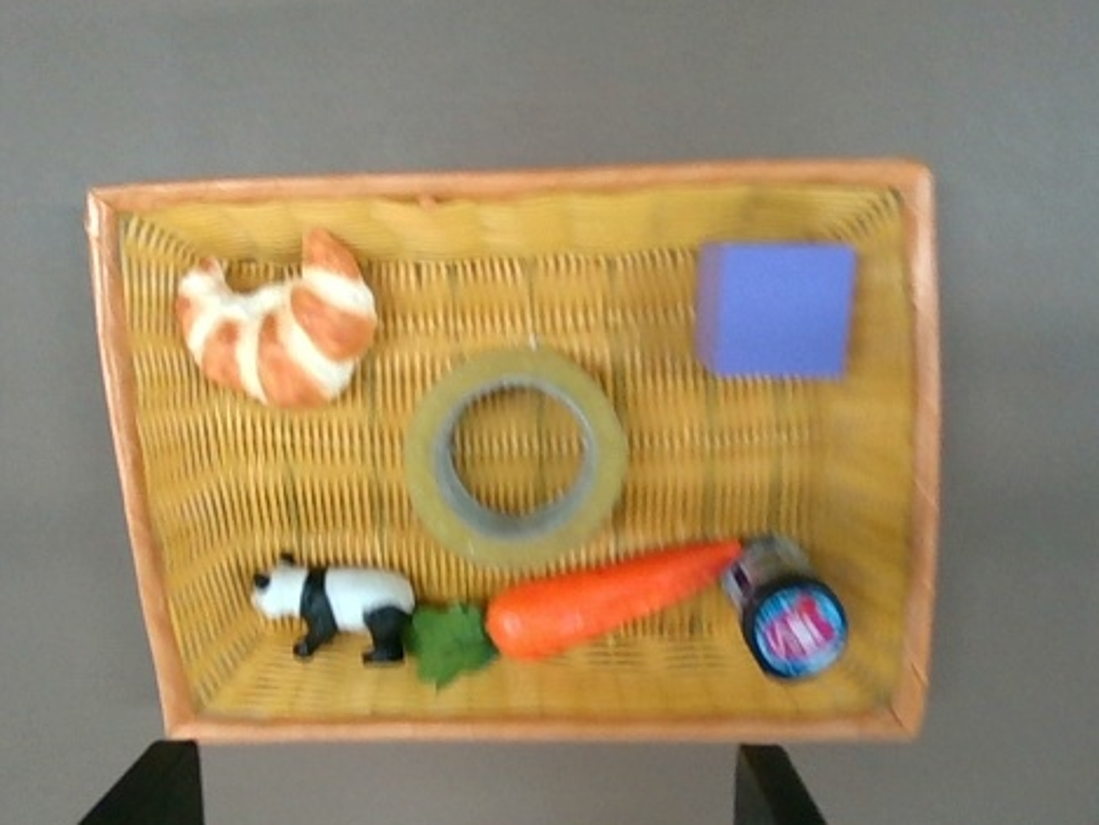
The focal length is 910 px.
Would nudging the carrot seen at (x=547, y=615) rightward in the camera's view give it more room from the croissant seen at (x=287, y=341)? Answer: yes
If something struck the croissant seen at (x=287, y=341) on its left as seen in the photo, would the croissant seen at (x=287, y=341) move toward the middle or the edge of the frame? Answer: the middle
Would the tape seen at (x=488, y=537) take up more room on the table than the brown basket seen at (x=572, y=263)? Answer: no
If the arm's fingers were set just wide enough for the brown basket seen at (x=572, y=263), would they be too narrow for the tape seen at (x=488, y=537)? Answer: no
